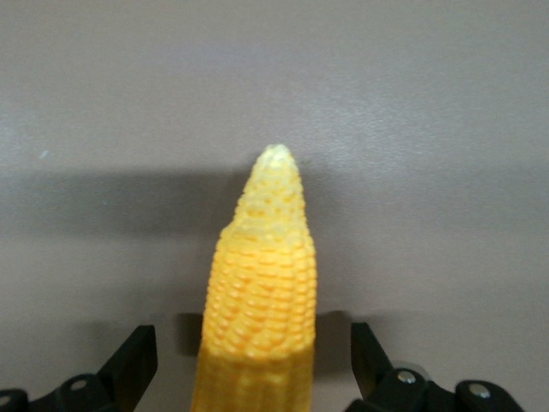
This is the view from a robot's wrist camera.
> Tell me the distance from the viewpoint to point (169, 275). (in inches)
6.0 in
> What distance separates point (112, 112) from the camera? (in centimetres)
14.3 cm
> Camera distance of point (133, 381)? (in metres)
0.125 m
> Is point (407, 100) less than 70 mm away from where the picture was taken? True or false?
false
